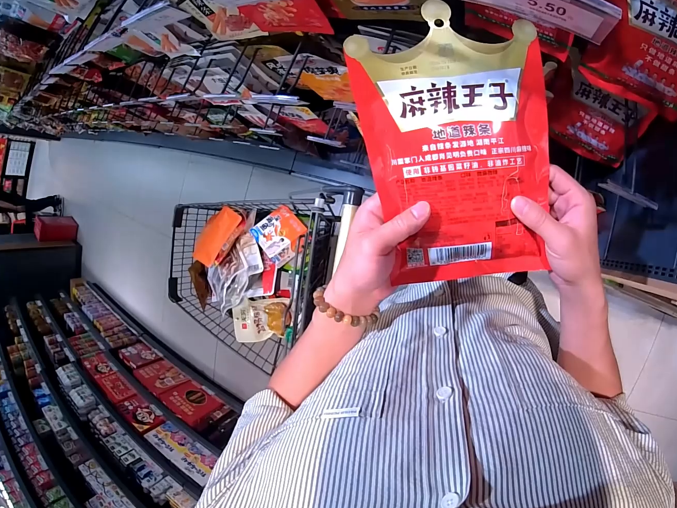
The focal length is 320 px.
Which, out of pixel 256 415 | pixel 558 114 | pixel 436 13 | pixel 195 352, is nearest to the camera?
pixel 436 13

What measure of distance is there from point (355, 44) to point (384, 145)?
9.8 centimetres

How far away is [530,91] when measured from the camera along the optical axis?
0.721 ft

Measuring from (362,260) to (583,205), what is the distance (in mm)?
224

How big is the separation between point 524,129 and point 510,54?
0.237 feet

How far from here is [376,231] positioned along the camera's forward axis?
0.935 ft

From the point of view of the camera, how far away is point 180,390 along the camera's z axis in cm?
168.5

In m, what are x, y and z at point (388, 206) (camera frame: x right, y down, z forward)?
(0.047, -0.045, 0.293)

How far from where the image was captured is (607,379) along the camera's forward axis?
0.261 meters

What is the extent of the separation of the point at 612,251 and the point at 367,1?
0.731m

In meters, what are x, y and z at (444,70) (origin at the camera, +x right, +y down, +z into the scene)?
(0.089, -0.164, 0.234)

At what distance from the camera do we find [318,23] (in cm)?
44.6

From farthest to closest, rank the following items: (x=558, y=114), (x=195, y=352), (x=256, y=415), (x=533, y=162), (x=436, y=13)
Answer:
(x=195, y=352) > (x=558, y=114) > (x=256, y=415) > (x=533, y=162) > (x=436, y=13)

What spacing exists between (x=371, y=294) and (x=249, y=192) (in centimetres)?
156.8

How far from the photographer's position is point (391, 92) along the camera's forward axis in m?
0.255

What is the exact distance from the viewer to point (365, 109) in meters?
0.267

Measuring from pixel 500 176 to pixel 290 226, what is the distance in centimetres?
64.5

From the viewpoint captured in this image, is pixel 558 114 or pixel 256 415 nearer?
pixel 256 415

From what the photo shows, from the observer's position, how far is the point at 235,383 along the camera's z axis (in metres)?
1.833

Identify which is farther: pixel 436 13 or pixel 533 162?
pixel 533 162

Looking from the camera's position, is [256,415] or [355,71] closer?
[355,71]

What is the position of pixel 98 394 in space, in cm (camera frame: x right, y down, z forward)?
(-151.5, 83.0, 139.8)

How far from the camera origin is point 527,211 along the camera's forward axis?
0.251 metres
